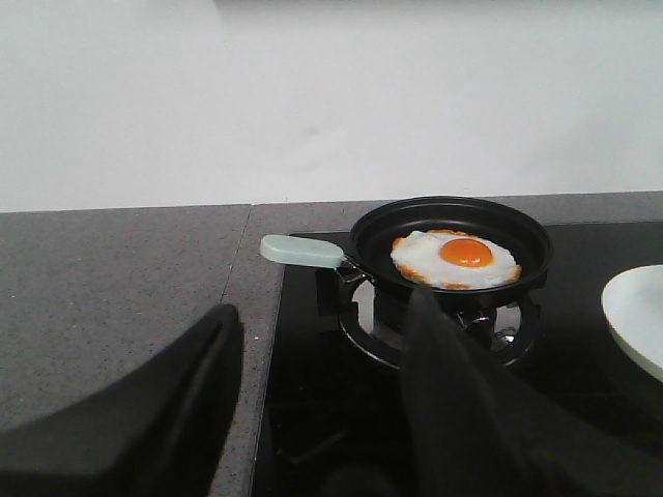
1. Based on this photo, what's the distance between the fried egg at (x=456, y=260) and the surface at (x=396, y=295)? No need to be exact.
Roughly 7 cm.
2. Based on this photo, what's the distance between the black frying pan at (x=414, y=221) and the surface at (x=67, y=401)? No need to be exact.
Roughly 33 cm.
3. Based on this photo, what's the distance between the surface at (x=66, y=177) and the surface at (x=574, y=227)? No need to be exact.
Roughly 67 cm.
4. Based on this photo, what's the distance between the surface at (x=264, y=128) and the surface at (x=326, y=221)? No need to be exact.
Roughly 15 cm.
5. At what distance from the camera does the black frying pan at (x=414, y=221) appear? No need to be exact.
Its depth is about 50 cm.
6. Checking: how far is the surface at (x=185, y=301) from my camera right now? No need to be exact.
Estimated at 52 cm.
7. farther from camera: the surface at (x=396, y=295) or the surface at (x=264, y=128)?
Probably the surface at (x=264, y=128).
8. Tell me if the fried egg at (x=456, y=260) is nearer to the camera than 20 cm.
no
